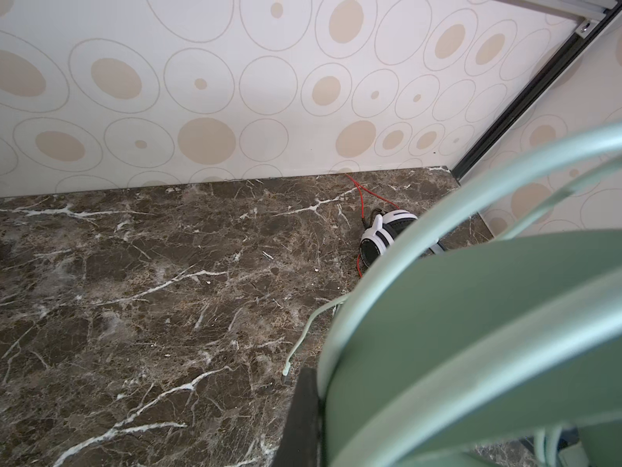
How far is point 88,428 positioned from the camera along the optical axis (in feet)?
1.182

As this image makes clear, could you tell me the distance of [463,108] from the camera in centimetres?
64.4

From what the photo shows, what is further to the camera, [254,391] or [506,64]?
[506,64]

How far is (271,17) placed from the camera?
381mm

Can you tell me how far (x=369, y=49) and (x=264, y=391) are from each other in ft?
1.870

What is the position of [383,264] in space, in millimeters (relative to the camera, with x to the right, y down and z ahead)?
(19, 7, 67)

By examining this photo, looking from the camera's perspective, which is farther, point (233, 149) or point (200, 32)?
point (233, 149)

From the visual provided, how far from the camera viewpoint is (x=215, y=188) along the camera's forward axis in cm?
58.9

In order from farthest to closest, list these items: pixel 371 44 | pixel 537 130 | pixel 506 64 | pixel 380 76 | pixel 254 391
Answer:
1. pixel 537 130
2. pixel 506 64
3. pixel 380 76
4. pixel 371 44
5. pixel 254 391

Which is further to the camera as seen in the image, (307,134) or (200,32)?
(307,134)

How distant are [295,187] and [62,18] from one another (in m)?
0.430

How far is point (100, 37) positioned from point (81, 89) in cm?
8.3

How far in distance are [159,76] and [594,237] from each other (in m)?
0.507

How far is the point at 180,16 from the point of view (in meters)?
0.353

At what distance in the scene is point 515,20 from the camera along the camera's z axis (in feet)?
1.587

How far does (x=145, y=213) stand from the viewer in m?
0.524

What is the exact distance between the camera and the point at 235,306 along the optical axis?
0.475 m

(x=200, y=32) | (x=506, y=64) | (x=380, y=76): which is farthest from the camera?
(x=506, y=64)

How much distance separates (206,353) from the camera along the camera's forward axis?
43.0cm

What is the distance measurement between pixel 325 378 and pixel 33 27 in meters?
0.494

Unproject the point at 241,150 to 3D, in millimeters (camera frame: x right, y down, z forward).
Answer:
(-145, -164, 564)

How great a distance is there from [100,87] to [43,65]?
0.188 feet

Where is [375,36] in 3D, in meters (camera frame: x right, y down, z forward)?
(0.111, -0.315, 0.443)
